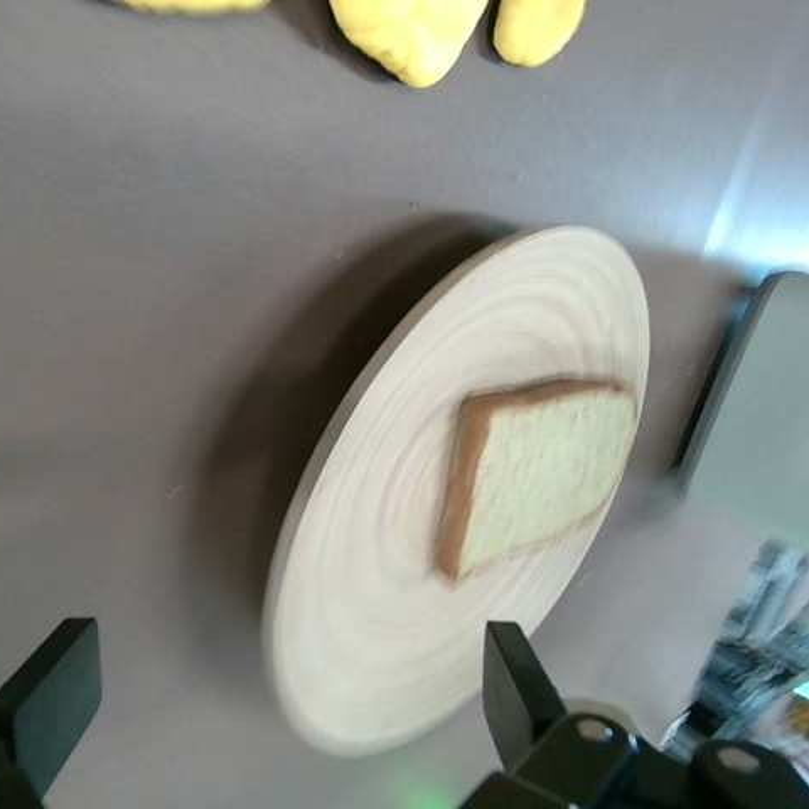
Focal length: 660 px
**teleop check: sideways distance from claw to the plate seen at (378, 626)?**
3.5 centimetres right

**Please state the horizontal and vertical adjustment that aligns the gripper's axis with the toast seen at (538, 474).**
12.7 centimetres right, then 0.8 centimetres up

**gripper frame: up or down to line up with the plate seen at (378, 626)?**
down

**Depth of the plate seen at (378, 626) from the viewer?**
35.2 centimetres

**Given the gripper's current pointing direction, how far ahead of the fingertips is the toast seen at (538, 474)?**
20.9 centimetres

